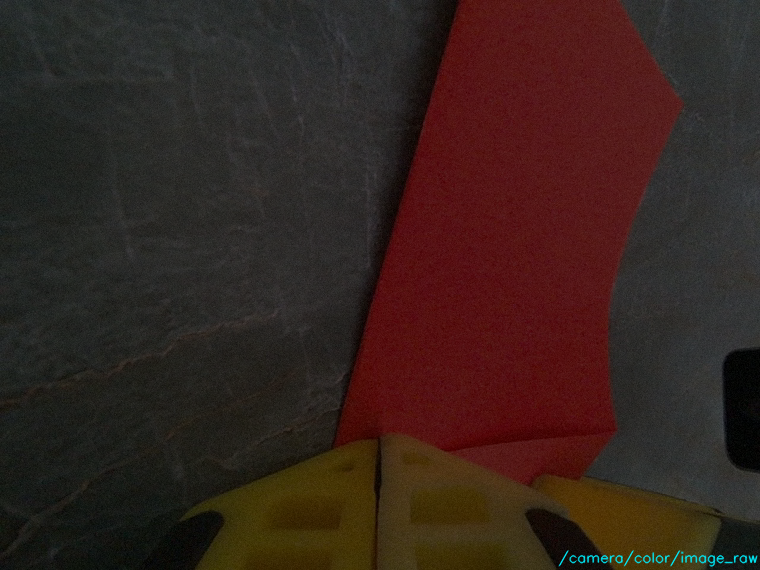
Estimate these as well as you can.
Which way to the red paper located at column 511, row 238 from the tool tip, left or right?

Right

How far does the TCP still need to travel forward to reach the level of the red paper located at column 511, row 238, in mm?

28 mm

